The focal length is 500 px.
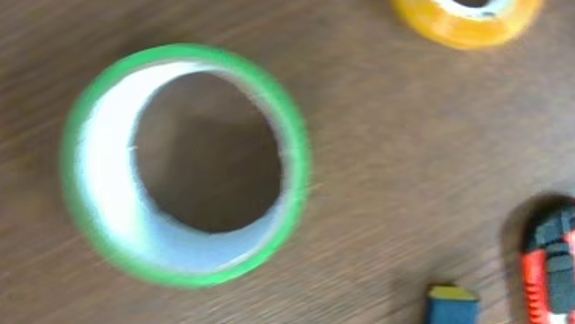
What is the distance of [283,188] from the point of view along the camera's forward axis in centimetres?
23.4

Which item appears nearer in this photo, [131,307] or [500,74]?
[500,74]

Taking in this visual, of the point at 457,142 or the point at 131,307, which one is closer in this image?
the point at 457,142

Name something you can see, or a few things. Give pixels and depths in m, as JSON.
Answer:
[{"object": "green tape roll", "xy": [108, 172], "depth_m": 0.209}]

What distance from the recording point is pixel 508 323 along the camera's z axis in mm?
236

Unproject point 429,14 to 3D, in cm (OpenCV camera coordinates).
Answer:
(5.7, -5.9, 20.4)

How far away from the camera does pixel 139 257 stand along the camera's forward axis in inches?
7.61

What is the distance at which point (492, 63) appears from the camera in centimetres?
22.1

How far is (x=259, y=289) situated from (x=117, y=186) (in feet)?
0.271

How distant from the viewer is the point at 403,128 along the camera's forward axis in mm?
228

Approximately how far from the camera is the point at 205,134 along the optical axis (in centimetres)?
23.4

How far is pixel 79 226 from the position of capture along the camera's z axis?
0.799 ft

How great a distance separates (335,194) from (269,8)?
0.088 metres

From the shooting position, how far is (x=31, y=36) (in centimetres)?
23.3

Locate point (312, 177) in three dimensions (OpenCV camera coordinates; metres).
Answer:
(0.012, 0.008, 0.233)

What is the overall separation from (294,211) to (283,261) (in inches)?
2.48

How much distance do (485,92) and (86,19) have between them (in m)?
0.180
